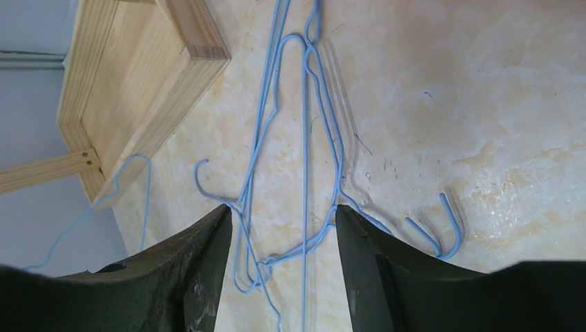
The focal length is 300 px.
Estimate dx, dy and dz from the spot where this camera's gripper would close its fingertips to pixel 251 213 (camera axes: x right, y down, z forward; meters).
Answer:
(-0.050, 0.038, 0.236)

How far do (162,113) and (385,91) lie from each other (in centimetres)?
28.7

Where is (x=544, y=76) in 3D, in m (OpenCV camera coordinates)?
(0.147, -0.054, 0.173)

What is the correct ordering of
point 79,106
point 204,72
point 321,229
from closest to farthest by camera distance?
point 321,229, point 204,72, point 79,106

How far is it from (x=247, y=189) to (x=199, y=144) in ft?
0.353

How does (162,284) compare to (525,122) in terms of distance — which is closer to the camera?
(162,284)

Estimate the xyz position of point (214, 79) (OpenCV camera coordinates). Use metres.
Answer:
(-0.096, -0.108, 0.364)

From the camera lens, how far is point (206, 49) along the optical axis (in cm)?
32.0

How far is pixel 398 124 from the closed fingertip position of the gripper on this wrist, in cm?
13.5

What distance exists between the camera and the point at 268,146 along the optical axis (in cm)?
33.6

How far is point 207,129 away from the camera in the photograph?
40.2cm

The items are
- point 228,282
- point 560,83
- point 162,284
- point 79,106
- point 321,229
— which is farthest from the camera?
point 79,106

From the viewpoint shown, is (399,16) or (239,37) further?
(239,37)

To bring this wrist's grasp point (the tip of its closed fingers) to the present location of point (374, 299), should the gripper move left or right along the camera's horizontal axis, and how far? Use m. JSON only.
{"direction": "right", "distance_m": 0.028}

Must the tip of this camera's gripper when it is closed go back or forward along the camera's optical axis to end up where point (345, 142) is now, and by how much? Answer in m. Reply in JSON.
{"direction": "forward", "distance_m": 0.122}

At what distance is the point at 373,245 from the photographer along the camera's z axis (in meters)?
0.093

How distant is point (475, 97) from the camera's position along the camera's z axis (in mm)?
198

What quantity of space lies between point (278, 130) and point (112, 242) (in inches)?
27.45

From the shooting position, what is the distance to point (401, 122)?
0.234 meters

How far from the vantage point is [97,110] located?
25.15 inches

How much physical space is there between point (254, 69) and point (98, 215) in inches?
27.06

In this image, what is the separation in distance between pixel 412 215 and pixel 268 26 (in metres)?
0.222

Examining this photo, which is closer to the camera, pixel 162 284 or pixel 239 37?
pixel 162 284

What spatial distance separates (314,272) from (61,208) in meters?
0.702

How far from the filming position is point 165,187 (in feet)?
1.724

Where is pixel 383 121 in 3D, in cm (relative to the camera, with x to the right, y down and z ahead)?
(7.3, -3.8, 24.3)

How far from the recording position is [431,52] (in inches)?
8.19
